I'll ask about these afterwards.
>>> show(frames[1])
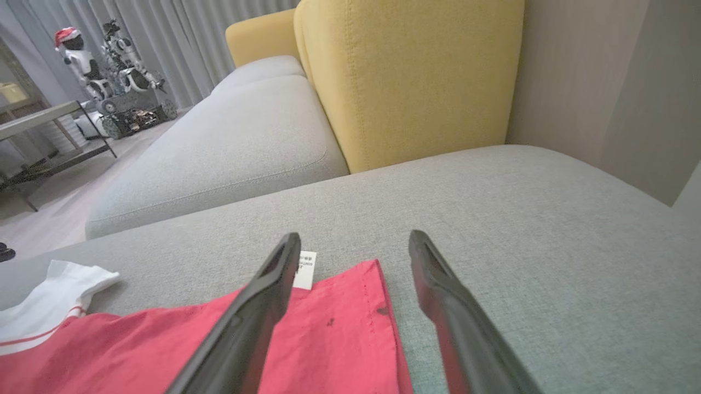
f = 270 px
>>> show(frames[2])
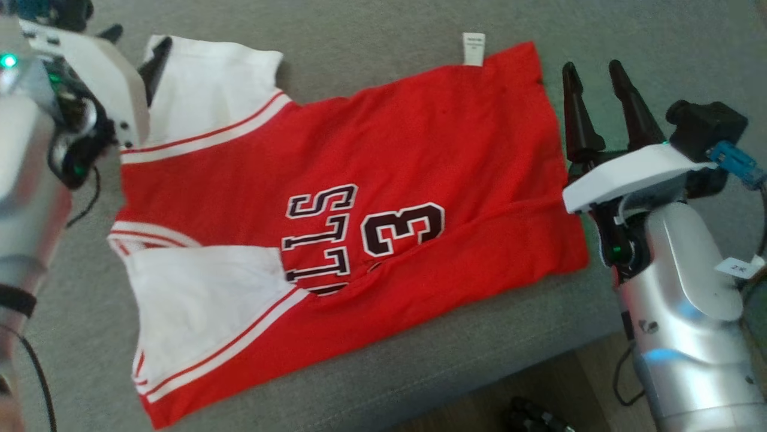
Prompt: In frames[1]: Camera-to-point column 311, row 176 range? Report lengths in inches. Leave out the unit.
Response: 21.3

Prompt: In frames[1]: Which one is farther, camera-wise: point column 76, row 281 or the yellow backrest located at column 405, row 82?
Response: yellow backrest located at column 405, row 82

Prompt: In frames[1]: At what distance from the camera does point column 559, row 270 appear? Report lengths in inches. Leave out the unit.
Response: 7.9

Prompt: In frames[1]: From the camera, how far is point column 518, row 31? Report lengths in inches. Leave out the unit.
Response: 15.9

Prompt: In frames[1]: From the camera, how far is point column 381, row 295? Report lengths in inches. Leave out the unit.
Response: 7.4

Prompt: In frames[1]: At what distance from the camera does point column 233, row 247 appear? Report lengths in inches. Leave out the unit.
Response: 11.1

